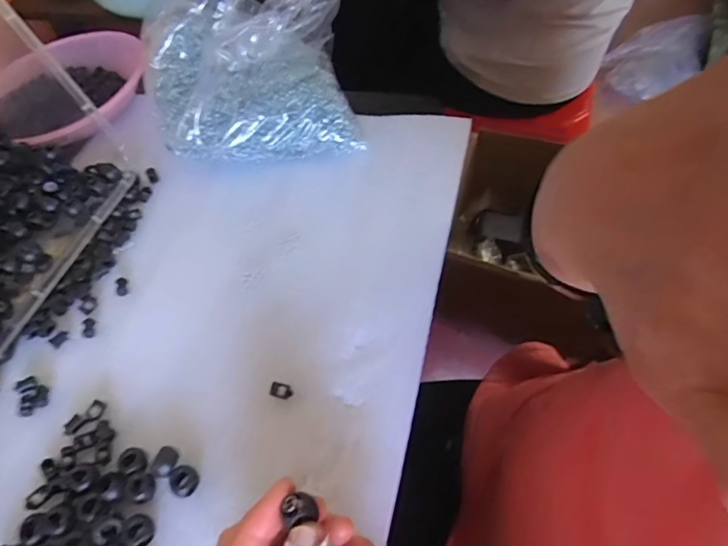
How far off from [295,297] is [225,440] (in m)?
0.110

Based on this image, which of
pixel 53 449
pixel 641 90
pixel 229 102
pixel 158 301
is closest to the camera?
pixel 53 449

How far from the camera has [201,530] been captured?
0.926 ft

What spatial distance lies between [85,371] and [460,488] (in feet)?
1.064

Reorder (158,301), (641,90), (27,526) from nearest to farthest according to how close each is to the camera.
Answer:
(27,526), (158,301), (641,90)

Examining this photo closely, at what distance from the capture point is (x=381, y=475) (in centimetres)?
30.8

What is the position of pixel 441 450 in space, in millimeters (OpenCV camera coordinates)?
(70, 163, 473)

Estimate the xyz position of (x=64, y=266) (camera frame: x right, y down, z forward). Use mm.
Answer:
(-240, -5, 385)

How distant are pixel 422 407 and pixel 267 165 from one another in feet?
0.932

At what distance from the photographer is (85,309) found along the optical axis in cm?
37.0

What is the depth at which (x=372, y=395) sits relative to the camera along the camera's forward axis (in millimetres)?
332

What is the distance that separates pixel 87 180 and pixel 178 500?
279 mm

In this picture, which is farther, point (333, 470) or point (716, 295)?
point (333, 470)

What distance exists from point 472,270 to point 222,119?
33.6cm

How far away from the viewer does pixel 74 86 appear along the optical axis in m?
0.383

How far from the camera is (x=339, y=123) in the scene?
1.454 ft

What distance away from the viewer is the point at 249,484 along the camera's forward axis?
299 millimetres

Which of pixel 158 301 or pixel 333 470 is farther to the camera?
pixel 158 301

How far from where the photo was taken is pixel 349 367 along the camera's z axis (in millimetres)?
341

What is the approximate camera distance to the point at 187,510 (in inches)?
11.29

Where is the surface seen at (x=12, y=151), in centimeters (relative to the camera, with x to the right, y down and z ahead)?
(-31.8, -11.0, 42.8)

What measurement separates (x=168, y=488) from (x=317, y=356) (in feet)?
0.397

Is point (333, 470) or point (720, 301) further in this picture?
point (333, 470)
